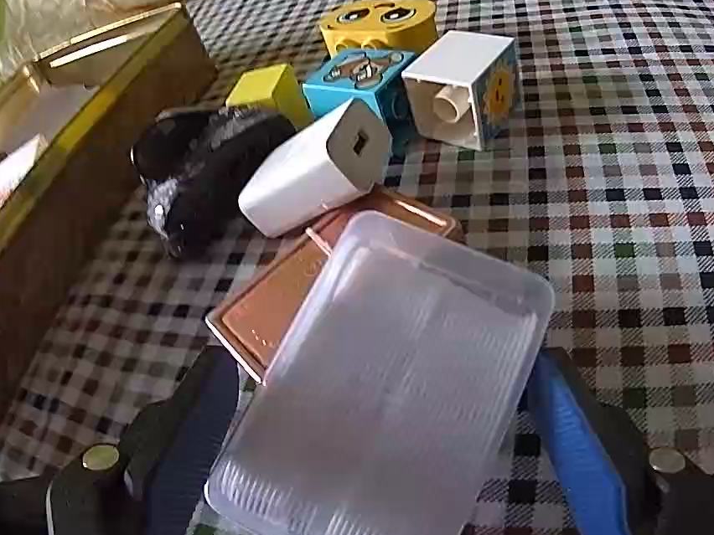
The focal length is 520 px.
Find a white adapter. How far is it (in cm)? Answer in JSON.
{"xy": [312, 167], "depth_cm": 15.8}
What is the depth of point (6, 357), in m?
0.17
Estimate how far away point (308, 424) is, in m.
0.10
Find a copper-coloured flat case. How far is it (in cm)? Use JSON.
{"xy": [266, 314], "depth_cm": 14.6}
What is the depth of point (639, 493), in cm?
6.4
